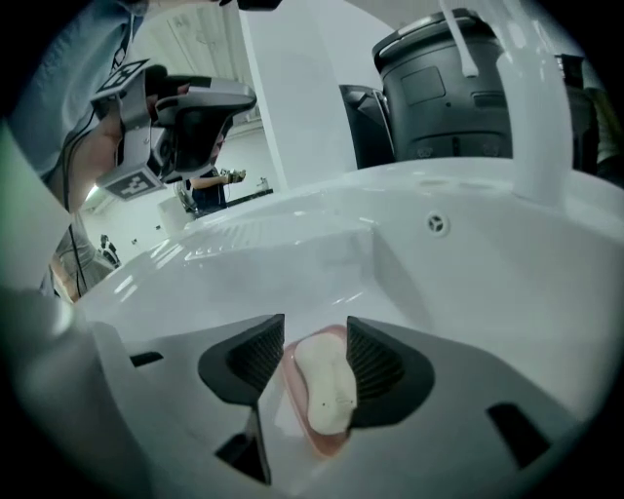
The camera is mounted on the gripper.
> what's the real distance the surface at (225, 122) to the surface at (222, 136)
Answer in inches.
I get 0.7 inches.
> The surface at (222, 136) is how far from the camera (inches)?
The camera is 5.1 inches from the surface at (222, 136).
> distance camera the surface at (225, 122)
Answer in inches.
Around 4.7 inches.
